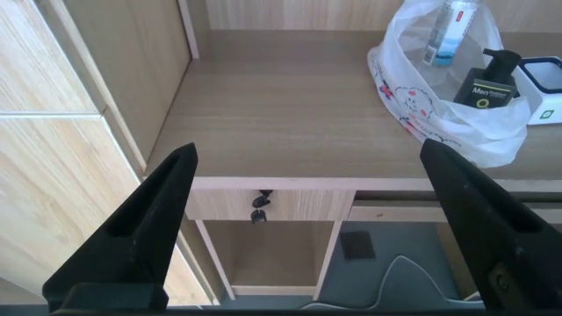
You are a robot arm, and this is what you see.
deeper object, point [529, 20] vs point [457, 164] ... point [529, 20]
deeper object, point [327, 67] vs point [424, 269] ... point [424, 269]
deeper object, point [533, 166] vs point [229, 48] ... point [229, 48]
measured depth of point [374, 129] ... 49 cm
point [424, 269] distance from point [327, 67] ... 87 cm
